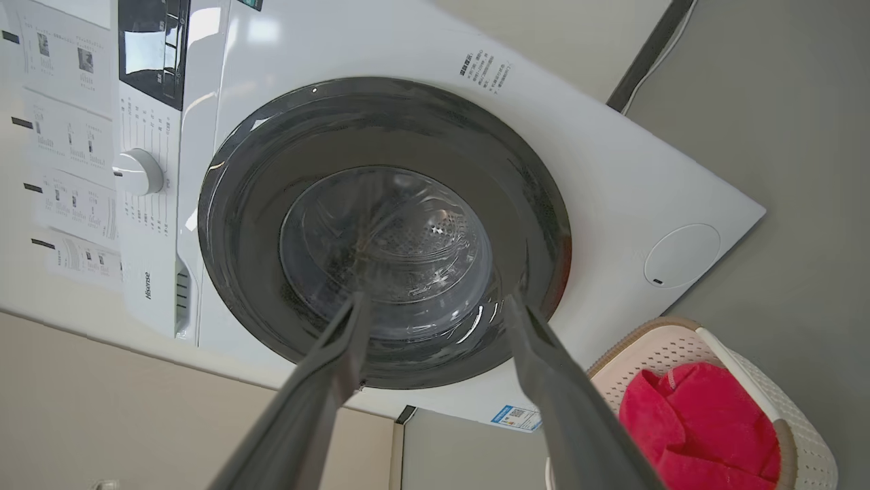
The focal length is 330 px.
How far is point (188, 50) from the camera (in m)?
0.318
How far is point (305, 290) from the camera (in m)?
0.496
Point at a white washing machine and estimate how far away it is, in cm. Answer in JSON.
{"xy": [397, 167], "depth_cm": 35.9}
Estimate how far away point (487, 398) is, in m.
0.602
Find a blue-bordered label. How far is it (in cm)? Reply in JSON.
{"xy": [518, 417], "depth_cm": 63.0}
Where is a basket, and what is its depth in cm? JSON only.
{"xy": [669, 342], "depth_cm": 38.2}
